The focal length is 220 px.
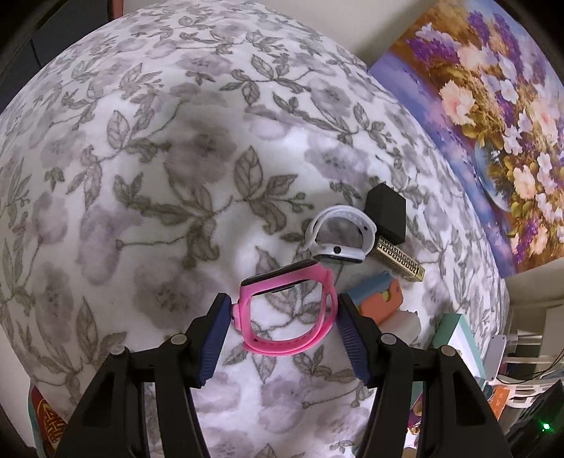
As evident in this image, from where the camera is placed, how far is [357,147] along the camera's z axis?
21.7cm

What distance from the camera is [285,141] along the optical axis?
7.21 inches

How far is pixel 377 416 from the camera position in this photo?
4.0 cm

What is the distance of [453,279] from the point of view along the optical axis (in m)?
0.239

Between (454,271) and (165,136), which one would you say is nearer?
(165,136)

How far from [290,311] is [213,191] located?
0.111m

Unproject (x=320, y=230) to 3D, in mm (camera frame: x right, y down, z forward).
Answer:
(34, -10, 183)

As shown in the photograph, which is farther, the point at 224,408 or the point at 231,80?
the point at 231,80

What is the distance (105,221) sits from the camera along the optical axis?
12.8cm

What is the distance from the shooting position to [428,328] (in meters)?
0.209

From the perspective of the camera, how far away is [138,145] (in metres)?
0.145

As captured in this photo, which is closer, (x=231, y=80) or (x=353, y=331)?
(x=353, y=331)

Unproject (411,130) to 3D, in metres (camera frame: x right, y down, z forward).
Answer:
(0.208, -0.178, 0.267)

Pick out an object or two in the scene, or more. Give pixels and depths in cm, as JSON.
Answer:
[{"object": "pink watch", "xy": [287, 310], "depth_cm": 16.2}]

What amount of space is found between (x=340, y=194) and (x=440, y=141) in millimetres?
281

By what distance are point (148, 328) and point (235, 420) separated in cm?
10.3

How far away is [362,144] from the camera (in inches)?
8.69

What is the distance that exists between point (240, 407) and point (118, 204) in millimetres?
189
